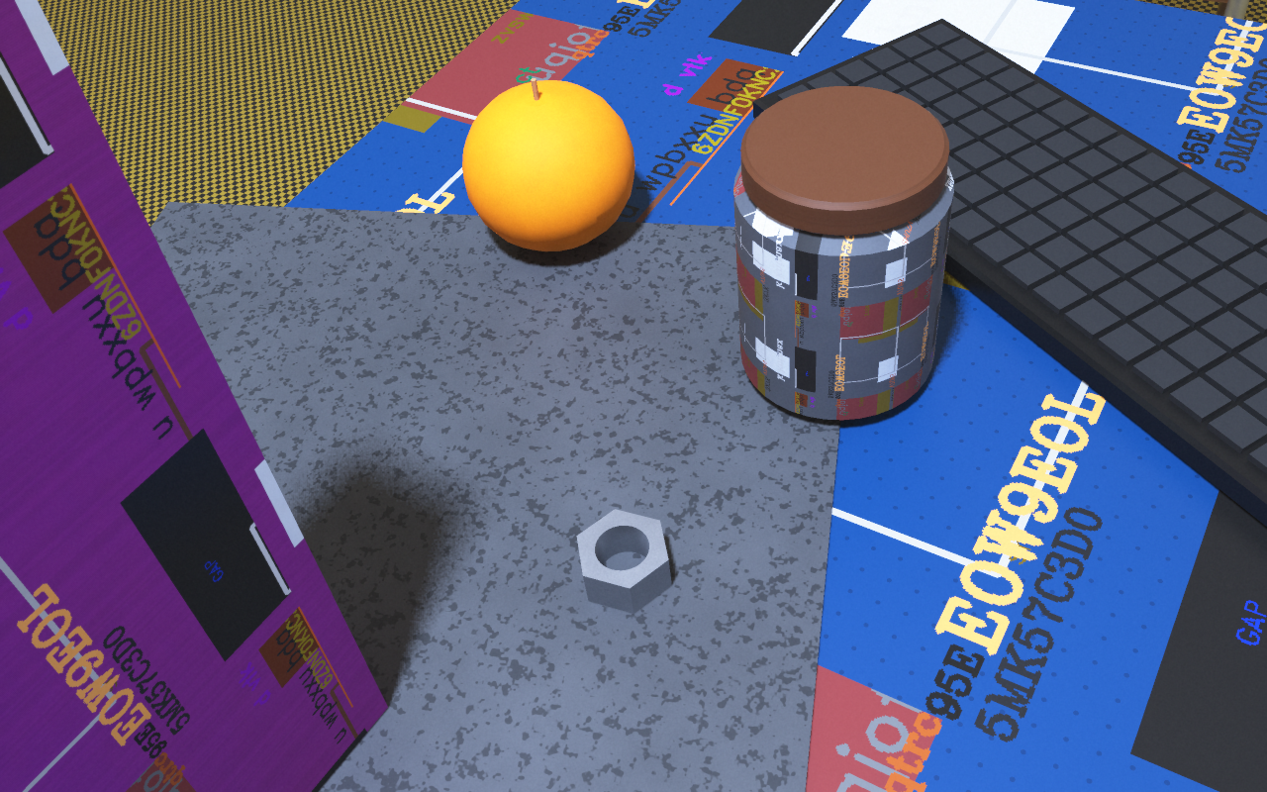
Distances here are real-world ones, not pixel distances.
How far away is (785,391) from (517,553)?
12.7 cm

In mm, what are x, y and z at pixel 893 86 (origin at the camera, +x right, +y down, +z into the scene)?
(137, -163, 640)

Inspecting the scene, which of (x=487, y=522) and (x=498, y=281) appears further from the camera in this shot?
(x=498, y=281)

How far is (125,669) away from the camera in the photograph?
1.039ft

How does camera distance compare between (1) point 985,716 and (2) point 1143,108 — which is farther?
(2) point 1143,108

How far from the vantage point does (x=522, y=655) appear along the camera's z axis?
0.445 m

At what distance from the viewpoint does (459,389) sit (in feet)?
1.773

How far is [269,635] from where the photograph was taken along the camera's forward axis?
363mm

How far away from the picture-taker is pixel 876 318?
1.503 ft

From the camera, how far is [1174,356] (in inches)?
19.55

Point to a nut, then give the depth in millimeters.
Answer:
(631,581), 442 millimeters

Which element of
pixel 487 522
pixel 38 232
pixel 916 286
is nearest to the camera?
pixel 38 232

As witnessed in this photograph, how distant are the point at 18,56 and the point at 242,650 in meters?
0.184

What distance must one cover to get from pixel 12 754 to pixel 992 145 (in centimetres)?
49.4

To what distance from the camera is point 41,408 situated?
0.873 feet

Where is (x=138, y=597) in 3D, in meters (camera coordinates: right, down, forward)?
(-0.127, 0.052, 0.311)

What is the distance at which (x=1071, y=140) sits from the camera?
1.953 feet
